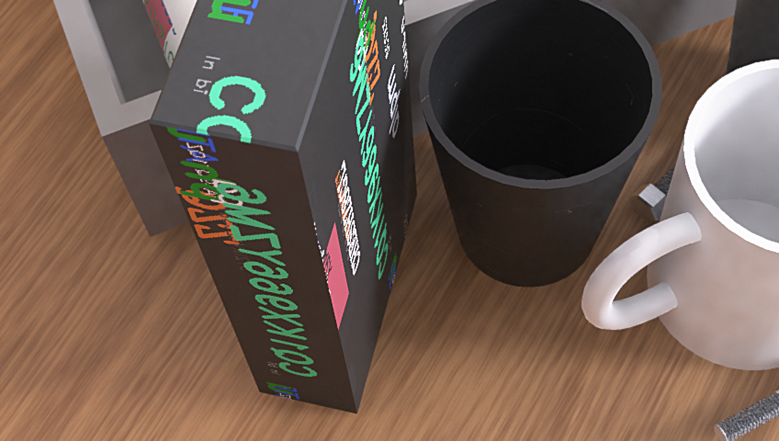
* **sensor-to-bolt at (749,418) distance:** 44.0cm
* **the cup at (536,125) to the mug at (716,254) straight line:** 10.3cm
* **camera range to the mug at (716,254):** 40.2cm
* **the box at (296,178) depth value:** 31.0cm
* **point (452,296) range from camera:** 48.1cm
